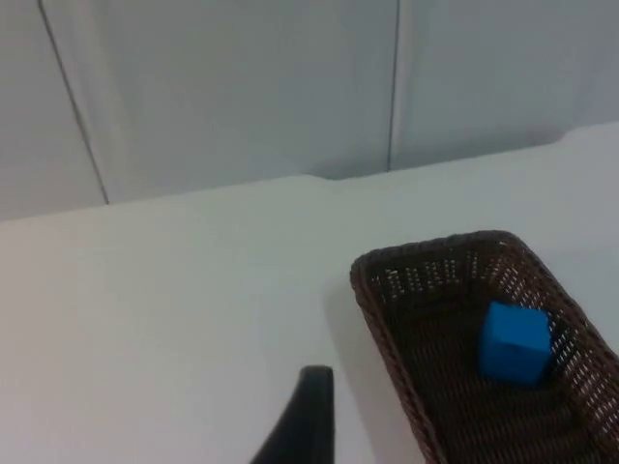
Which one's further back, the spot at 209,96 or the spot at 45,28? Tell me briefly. The spot at 209,96, by depth.
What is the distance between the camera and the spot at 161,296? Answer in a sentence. It's about 0.667 metres away.
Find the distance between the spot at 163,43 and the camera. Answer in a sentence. I'd estimate 0.675 metres.
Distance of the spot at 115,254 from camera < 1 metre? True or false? true
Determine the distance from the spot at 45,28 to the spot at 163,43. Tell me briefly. 0.121 metres
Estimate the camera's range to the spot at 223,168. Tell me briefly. 0.807 metres.
